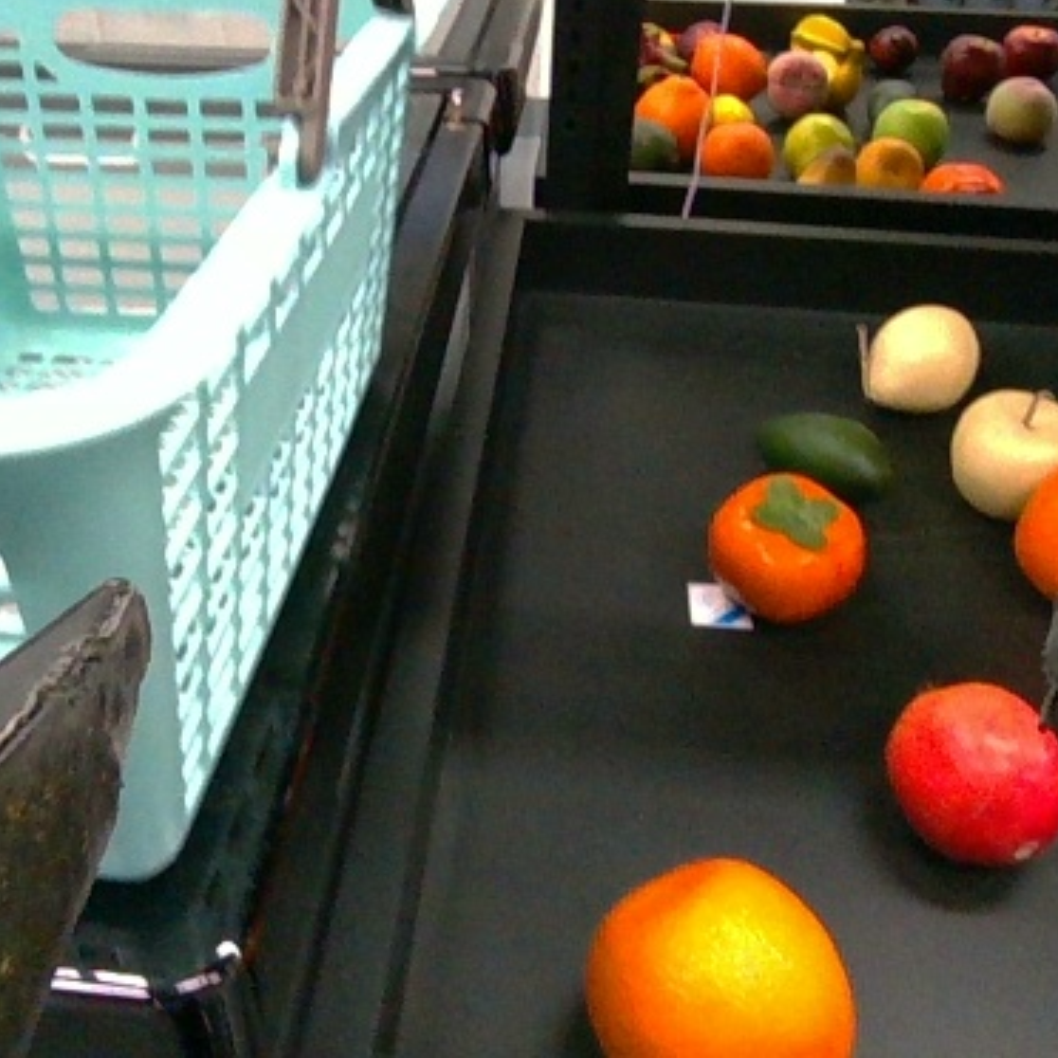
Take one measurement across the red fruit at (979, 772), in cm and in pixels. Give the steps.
Physical span ≈ 7.9 cm
Edges: (979, 684), (979, 866)
Span in pixels = 866 - 684 = 182 px
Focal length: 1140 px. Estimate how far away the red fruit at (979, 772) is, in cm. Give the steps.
Distance from the camera = focal length · physical span / span in pixels = 1140 · 7.9 / 182 = 49.5 cm
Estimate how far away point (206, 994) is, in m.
0.30
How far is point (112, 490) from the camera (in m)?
0.21
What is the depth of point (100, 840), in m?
0.09
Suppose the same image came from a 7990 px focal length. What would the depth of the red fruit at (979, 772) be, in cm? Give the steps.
Distance from the camera = focal length · physical span / span in pixels = 7990 · 7.9 / 182 = 346.8 cm
